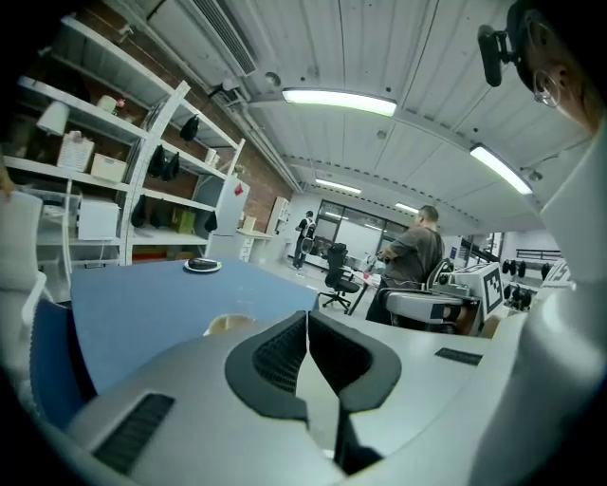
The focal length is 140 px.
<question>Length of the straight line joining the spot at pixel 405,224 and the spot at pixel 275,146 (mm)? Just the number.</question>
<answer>4696</answer>
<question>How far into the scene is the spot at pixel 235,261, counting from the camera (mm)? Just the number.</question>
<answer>778</answer>
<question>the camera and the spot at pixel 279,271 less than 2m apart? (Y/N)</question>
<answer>N</answer>
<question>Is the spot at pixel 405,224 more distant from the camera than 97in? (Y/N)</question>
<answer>Y</answer>
